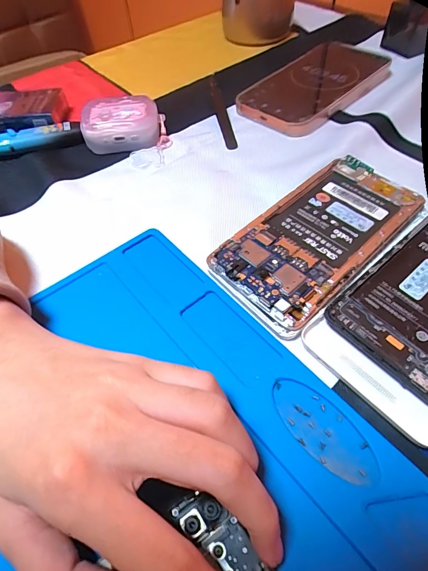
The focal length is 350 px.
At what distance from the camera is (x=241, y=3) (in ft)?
1.330

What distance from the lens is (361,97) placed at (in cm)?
33.9

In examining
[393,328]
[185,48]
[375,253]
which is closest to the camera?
[393,328]

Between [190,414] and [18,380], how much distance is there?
7.3cm

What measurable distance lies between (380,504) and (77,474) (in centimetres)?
11.9

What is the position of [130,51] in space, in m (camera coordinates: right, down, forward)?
(-0.109, -0.304, 0.453)

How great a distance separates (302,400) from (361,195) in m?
0.149

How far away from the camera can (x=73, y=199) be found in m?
0.274

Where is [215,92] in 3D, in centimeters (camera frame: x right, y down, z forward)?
(0.2, -18.7, 33.7)

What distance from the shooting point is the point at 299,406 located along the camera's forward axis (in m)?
0.166

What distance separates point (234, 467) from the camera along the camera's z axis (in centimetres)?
11.2

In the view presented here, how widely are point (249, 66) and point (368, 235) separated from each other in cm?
31.4

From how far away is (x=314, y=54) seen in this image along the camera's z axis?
1.255 feet

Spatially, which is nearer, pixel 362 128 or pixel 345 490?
pixel 345 490

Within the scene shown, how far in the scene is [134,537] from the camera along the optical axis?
102mm

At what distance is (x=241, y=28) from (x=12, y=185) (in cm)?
35.8

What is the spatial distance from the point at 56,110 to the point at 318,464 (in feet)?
1.185

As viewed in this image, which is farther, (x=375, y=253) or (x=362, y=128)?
(x=362, y=128)

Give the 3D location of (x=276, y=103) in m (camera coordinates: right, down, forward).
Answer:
(0.056, -0.163, 0.312)

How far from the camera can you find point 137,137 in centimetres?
29.7

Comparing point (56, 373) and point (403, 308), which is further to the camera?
point (403, 308)

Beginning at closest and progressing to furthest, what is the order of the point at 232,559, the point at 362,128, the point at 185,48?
the point at 232,559
the point at 362,128
the point at 185,48

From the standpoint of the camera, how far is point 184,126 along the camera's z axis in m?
0.322
